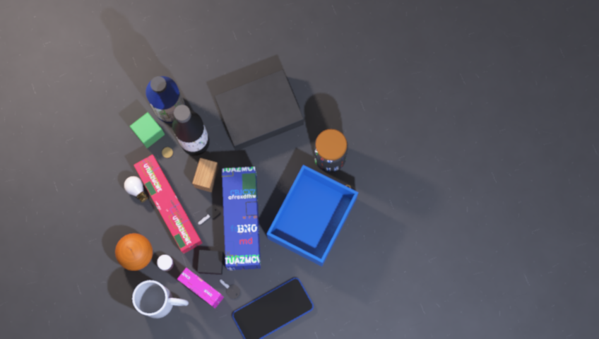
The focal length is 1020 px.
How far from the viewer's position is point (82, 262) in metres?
2.08

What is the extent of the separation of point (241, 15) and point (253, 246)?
512 millimetres

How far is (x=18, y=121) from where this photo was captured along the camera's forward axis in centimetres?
213.8

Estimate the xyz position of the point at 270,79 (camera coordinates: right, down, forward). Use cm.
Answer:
(-6.0, -18.6, 210.4)

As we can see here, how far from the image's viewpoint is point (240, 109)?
6.860 feet

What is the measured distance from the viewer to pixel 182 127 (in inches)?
76.68

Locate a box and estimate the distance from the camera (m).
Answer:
[259, 110], 2.090 m

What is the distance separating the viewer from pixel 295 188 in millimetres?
2069

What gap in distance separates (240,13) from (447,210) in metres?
0.60

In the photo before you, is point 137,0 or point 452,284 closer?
point 452,284

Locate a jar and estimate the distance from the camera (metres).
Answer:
(330, 150), 1.997 metres

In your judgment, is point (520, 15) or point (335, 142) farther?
point (520, 15)

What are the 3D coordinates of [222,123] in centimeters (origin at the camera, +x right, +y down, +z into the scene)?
(-16.2, -9.7, 213.4)

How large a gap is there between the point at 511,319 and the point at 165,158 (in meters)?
0.78

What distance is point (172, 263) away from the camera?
6.725ft

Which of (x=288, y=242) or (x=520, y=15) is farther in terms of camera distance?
(x=520, y=15)

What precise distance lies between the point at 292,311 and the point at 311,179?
272 millimetres

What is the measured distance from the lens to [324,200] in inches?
82.50

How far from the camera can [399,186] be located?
2.10m
